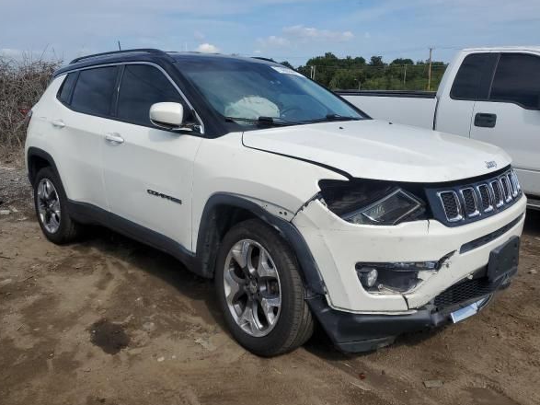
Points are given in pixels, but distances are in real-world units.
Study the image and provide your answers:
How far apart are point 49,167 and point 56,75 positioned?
925 millimetres

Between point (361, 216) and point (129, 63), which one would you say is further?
point (129, 63)

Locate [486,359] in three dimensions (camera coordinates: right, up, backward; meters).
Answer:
(1.30, -0.94, -3.17)

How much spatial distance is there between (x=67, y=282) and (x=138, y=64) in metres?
1.91

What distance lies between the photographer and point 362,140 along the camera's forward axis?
3.11 metres

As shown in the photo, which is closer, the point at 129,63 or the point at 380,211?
the point at 380,211

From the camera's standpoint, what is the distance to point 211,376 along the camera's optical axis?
9.91 ft

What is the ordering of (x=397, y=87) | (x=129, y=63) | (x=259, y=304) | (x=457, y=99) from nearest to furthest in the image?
(x=259, y=304), (x=129, y=63), (x=457, y=99), (x=397, y=87)

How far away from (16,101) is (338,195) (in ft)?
37.4

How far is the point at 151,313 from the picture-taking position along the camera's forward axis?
3.83m

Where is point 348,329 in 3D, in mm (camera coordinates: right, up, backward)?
(404, -654, -2730)

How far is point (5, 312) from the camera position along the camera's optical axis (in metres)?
3.91

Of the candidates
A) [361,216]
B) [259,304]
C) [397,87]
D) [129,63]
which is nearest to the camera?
[361,216]

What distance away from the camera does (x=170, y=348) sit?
10.9ft

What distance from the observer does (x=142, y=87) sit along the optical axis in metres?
4.00

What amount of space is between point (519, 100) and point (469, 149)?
8.82 feet

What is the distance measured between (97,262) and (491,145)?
3476 mm

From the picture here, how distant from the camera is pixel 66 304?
4012 mm

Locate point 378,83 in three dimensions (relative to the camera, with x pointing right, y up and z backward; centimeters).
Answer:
(509, 559, -2468)

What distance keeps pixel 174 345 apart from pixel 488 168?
7.17 ft

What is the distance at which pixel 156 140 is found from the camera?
143 inches

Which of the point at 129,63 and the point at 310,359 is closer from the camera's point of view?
the point at 310,359

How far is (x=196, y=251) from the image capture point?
344cm
